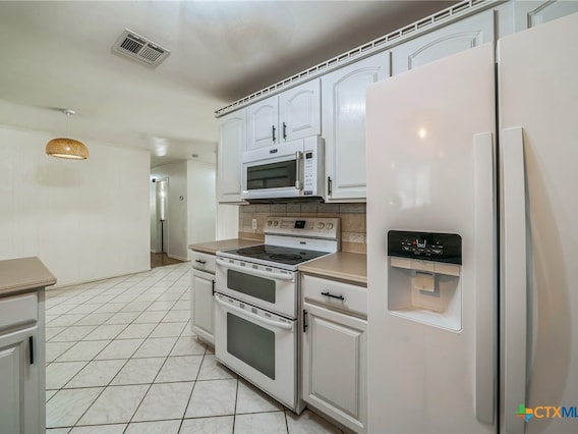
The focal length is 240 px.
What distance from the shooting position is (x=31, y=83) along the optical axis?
2.04 metres

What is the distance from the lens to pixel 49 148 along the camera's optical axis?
248 cm

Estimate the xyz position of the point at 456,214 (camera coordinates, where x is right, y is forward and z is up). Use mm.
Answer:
(556, 841, 9)

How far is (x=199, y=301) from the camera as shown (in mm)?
2062

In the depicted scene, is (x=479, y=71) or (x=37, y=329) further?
(x=37, y=329)

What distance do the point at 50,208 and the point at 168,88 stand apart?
2966mm

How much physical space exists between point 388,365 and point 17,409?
1567 millimetres

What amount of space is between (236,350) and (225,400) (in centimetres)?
29

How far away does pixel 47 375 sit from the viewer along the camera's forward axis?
171cm

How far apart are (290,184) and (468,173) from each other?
1094 millimetres

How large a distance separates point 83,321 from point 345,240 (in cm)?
294

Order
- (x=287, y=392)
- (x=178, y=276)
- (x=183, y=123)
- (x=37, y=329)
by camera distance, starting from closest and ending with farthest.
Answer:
(x=37, y=329) → (x=287, y=392) → (x=183, y=123) → (x=178, y=276)

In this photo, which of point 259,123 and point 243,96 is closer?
point 259,123

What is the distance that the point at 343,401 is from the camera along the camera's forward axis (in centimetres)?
127

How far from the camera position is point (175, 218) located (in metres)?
5.85

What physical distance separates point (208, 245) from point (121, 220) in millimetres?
3108

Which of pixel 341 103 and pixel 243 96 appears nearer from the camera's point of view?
pixel 341 103

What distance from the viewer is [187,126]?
10.8 feet

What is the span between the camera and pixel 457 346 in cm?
83

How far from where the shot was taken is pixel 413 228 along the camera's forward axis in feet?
3.00

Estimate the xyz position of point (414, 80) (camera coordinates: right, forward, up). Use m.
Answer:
(0.46, 0.92, 0.50)

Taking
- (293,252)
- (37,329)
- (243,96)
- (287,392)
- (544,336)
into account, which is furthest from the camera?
(243,96)

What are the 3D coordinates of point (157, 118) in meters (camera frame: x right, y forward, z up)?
(-1.66, 2.95, 1.23)
